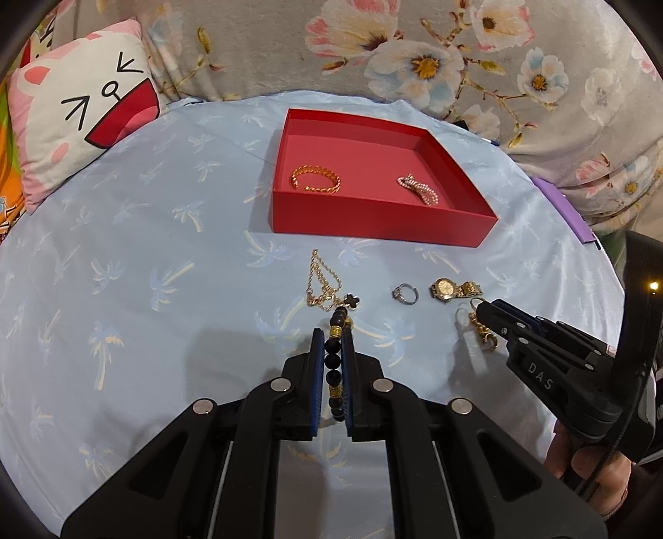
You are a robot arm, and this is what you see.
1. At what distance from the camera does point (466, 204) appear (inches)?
11.6 inches
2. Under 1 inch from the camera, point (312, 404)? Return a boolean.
false
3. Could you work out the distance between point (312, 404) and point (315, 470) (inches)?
3.8 inches
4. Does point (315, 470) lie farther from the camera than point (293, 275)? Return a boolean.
false
